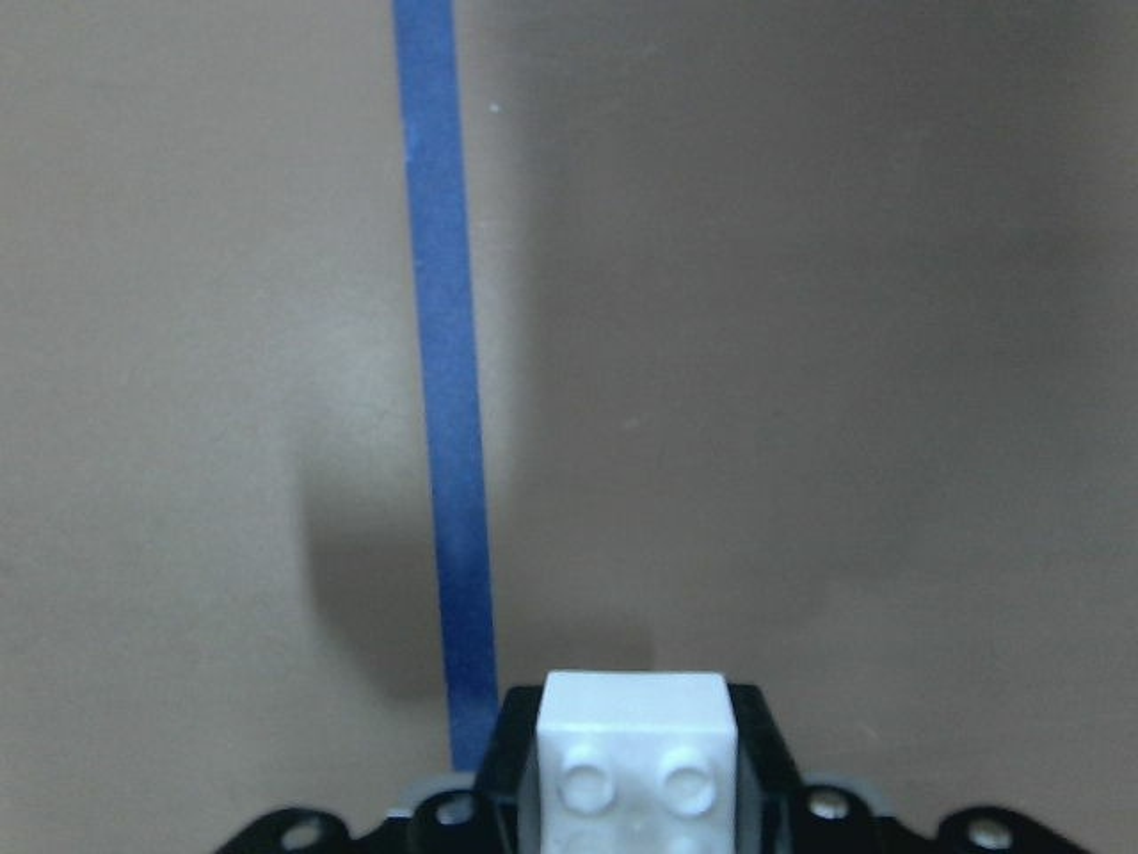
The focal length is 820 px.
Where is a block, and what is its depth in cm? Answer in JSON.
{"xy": [637, 748], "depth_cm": 13.0}
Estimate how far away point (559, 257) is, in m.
0.153
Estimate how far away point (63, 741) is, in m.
0.166
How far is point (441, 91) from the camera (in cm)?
14.6
